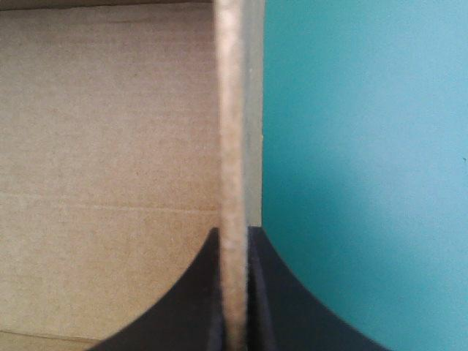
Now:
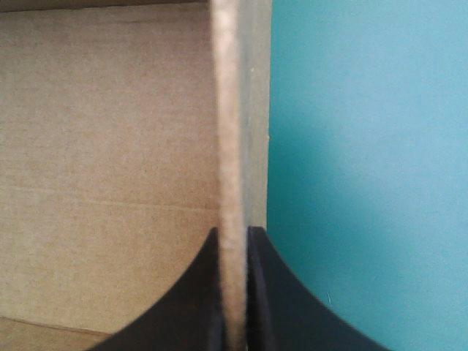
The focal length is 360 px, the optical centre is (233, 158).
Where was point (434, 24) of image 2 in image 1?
[433, 74]
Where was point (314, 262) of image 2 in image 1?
[324, 280]
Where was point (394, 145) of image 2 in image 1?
[397, 177]
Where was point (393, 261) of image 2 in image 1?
[396, 282]
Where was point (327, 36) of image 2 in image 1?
[340, 82]
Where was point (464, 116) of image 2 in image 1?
[460, 154]
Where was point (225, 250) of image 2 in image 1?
moved
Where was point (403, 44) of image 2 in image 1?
[405, 91]
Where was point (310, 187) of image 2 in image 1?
[322, 212]
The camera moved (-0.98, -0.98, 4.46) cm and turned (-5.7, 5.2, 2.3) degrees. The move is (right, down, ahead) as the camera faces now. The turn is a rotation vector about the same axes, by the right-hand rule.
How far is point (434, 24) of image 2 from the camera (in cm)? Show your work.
Same point in image 1: (433, 74)
Lens distortion: small
Without the rotation = (433, 74) rotated by (5.7, -5.2, -2.3) degrees = (393, 33)
Parallax in x = 393 - 434 = -41 px
Pixels from centre = 393 - 233 = 160 px
Depth = (focal length × move right - pixels from centre × move ahead) / parallax = (360 × (-0.98) - 160 × 4.46) / (-41) = (-352.8 - 713.6) / (-41) = -1066.4 / (-41) = 26.0 cm
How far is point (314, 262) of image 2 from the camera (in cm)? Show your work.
Same point in image 1: (324, 280)
Lens distortion: small
Without the rotation = (324, 280) rotated by (5.7, -5.2, -2.3) degrees = (292, 236)
Parallax in y = 236 - 262 = -26 px
Pixels from centre = 236 - 158 = 78 px
Depth = (focal length × move down - pixels from centre × move ahead) / parallax = (360 × (-0.98) - 78 × 4.46) / (-26) = (-352.8 - 347.88) / (-26) = -700.68 / (-26) = 26.9 cm
